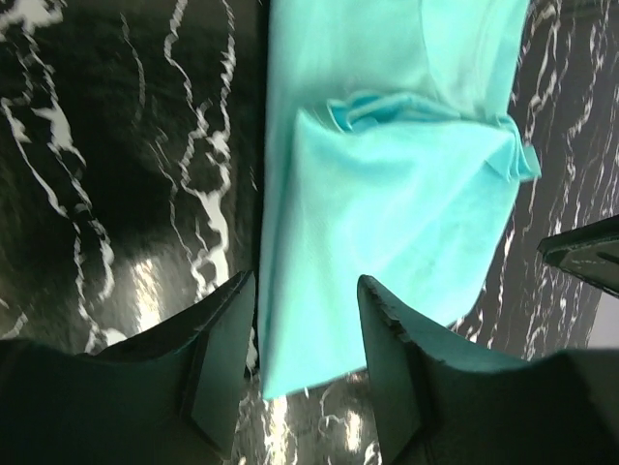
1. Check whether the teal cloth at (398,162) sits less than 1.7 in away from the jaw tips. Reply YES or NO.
NO
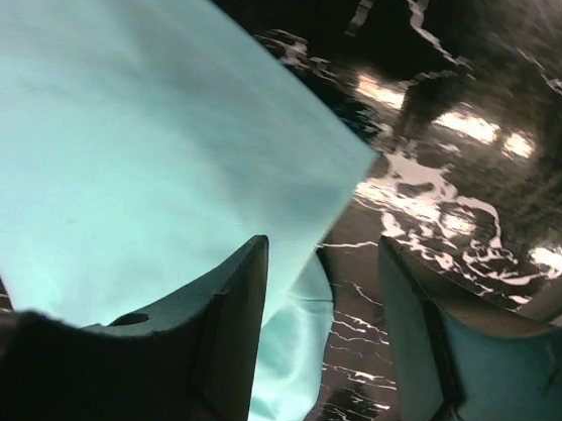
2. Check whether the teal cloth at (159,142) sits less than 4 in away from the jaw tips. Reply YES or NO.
YES
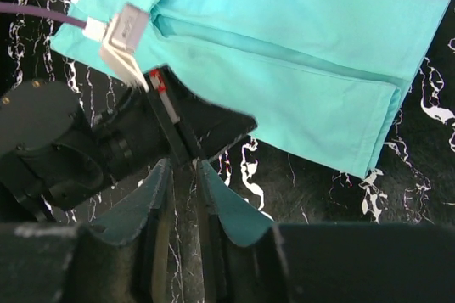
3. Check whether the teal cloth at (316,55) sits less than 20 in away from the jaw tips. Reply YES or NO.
YES
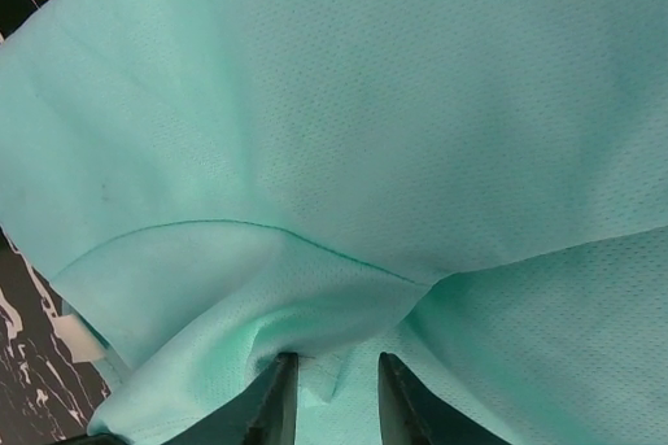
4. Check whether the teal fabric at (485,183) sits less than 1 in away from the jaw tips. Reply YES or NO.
NO
